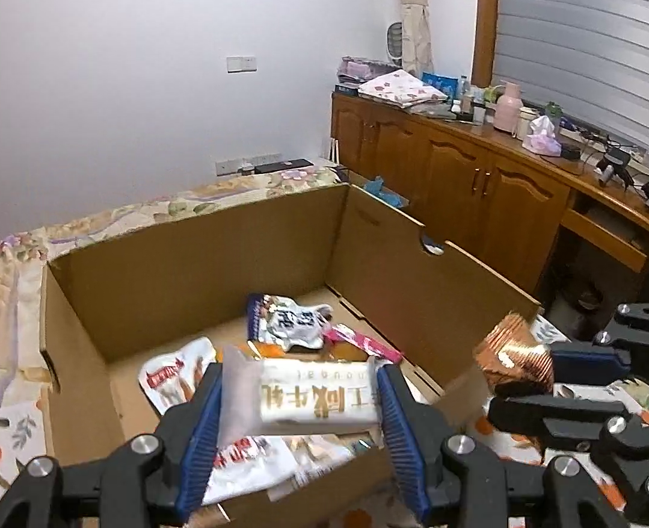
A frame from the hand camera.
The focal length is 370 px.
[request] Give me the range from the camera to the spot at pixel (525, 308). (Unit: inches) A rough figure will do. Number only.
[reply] 9
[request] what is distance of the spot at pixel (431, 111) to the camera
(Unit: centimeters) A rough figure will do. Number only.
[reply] 166
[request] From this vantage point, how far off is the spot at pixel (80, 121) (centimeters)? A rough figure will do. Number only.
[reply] 145
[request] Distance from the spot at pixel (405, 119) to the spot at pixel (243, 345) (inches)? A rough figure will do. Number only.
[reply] 65
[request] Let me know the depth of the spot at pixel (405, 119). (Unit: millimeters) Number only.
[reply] 1713
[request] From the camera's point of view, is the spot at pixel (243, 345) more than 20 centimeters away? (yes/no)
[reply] Yes.
